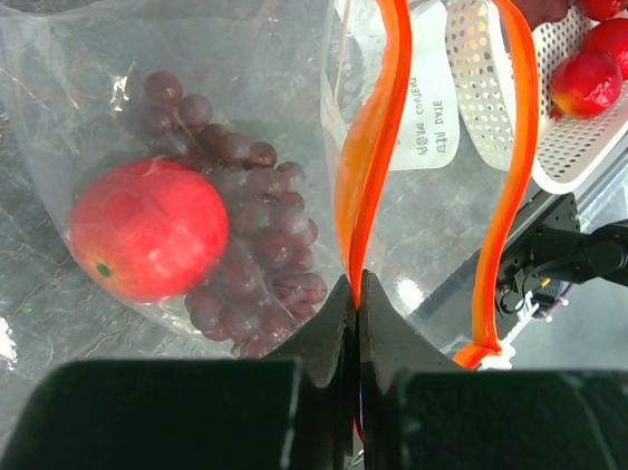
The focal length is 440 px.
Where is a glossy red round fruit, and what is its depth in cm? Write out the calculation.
Pixel: (145, 227)
Edges: (97, 281), (201, 177)
Apparent span = √((201 − 97)² + (281 − 177)²) = 147 px
Real span ≈ 7.8 cm
Depth = focal length × real span ÷ apparent span = 440 × 7.8 ÷ 147 = 23.3 cm
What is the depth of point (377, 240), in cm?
40.9
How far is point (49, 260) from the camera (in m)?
0.258
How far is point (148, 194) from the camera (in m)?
0.224
